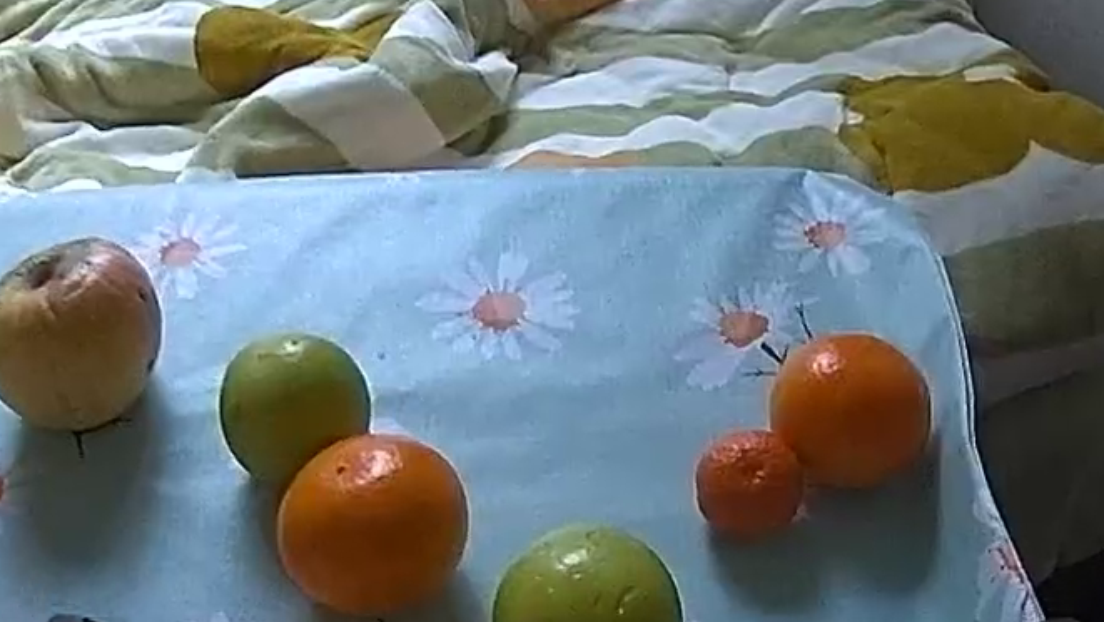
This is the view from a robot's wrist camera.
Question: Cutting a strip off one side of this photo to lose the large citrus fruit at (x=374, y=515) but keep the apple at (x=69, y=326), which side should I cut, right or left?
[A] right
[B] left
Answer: [A] right

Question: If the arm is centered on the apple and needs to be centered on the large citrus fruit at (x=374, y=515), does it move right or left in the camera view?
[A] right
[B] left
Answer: [A] right

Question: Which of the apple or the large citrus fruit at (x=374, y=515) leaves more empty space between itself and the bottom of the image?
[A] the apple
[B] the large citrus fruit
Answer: [A] the apple

